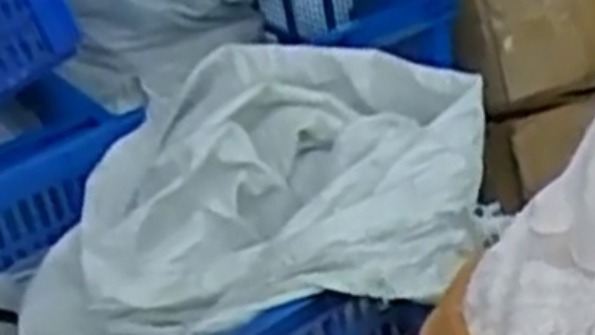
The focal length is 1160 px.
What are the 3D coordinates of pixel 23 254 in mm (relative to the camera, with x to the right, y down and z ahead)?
(-257, 82, 1098)

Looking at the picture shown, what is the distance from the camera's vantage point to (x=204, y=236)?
945 mm

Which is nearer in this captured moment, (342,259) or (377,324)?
(342,259)

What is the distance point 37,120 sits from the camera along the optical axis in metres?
1.381

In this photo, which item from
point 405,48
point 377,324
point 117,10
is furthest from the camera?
point 117,10

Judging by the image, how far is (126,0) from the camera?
173.7 centimetres

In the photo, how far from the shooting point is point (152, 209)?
34.98 inches

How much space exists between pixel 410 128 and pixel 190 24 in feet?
3.060

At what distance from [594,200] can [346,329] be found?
621 millimetres

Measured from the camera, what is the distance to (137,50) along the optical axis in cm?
176.0

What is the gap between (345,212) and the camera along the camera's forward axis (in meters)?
0.839

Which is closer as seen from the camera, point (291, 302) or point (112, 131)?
point (291, 302)

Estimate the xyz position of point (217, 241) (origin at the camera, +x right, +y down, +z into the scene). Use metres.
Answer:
(-0.065, 0.061, 0.953)

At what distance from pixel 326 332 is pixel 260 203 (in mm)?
142

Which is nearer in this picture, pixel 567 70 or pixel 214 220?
pixel 214 220

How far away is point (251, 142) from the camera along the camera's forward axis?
95.3 centimetres

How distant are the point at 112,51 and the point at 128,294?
0.934 meters

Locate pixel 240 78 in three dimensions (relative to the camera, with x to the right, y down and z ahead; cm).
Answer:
(-5.0, -7.7, 100.8)

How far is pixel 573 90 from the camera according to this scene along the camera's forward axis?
1696mm

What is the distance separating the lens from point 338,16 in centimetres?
196.2

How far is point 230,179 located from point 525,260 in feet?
2.190

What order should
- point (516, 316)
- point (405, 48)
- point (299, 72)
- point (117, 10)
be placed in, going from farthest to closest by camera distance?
1. point (117, 10)
2. point (405, 48)
3. point (299, 72)
4. point (516, 316)

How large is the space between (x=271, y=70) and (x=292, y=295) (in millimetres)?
267
